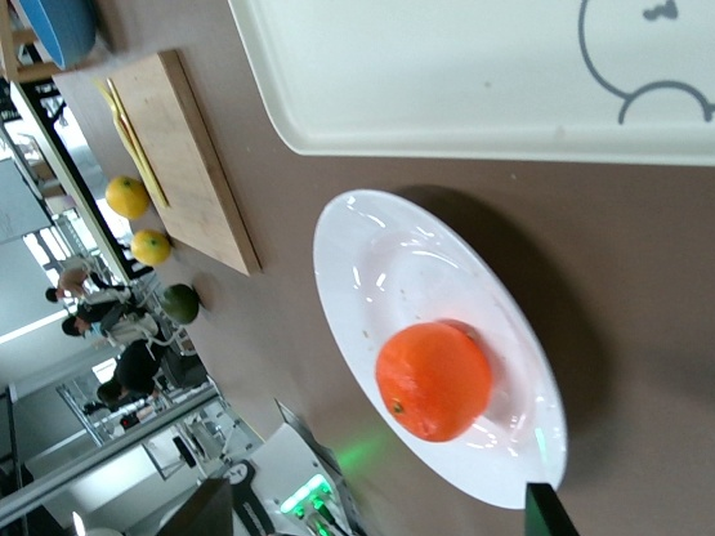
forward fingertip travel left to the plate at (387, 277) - 18.8 cm
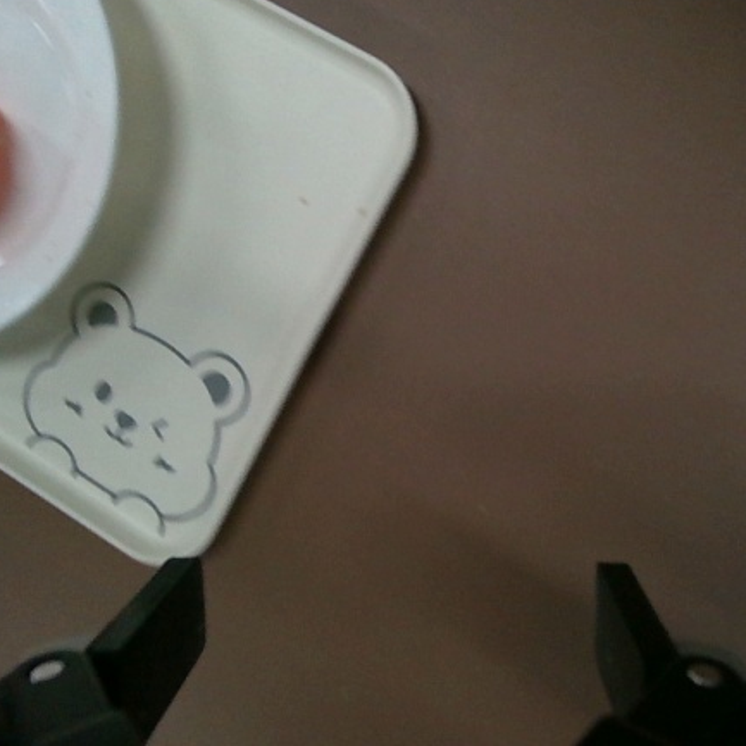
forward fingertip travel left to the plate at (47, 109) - 17.9 cm
